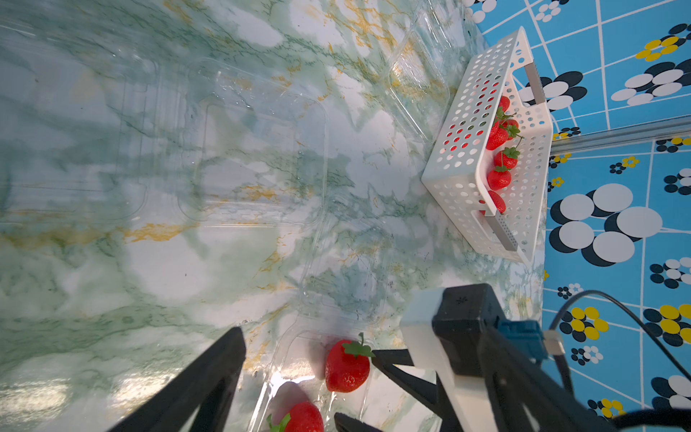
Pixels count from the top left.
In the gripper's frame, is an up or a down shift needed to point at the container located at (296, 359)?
Down.
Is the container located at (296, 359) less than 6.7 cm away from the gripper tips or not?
No.
